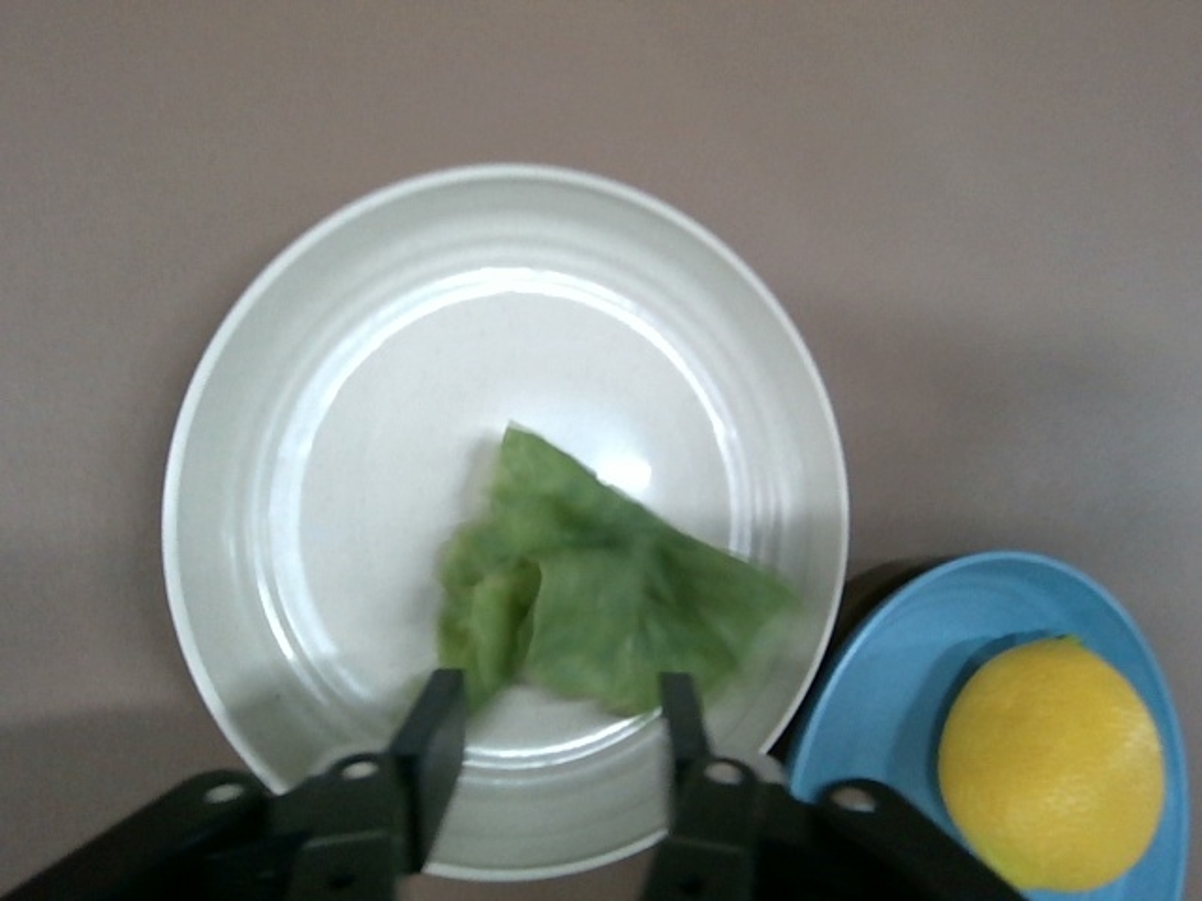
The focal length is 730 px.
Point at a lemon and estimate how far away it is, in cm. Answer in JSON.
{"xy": [1052, 761], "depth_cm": 23.6}
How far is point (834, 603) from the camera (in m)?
0.235
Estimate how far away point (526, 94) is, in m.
0.236
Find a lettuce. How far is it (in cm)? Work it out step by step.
Location: (601, 592)
Opposite edges: (450, 540), (716, 696)
Span in pixels = sqrt((716 - 450)**2 + (696 - 540)**2) = 308 px
True span ~ 9.3 cm
Depth = focal length * true span / span in pixels = 730 * 9.3 / 308 = 22.0 cm
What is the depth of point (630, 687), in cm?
21.2
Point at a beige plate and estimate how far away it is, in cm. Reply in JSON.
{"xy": [378, 376], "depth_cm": 20.6}
